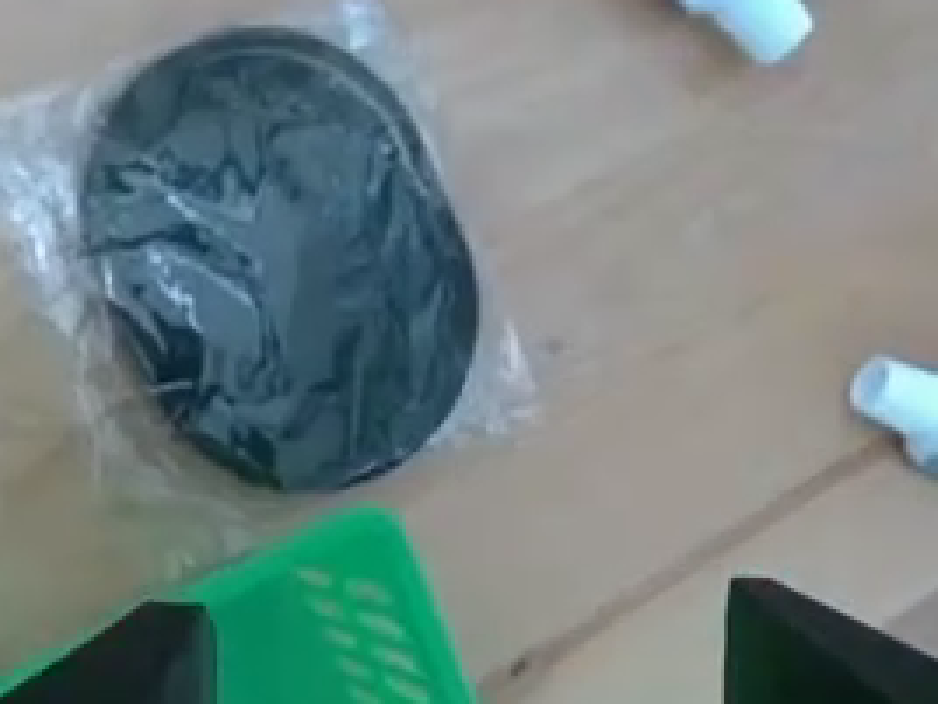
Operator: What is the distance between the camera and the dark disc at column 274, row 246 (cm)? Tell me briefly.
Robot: 23.7 cm from the camera.
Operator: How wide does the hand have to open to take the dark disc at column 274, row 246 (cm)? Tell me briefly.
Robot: roughly 7.7 cm
